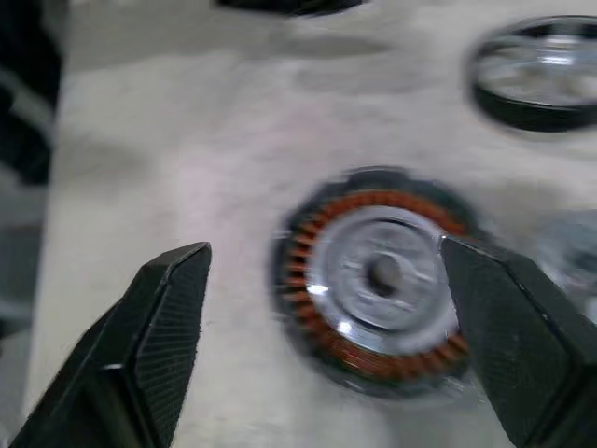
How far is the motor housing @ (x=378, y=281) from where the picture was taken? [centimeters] 15.4 cm.
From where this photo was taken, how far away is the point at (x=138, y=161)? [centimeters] 20.9 cm.
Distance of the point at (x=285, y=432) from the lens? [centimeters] 14.6 cm.
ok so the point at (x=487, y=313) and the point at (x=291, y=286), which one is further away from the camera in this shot The point at (x=291, y=286).
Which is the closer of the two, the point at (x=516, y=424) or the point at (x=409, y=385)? The point at (x=516, y=424).
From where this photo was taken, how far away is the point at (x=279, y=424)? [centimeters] 14.7 cm.
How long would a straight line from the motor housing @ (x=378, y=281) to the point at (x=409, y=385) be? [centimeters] 4.1 cm.
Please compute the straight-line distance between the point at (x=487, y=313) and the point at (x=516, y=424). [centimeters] 2.1 cm.
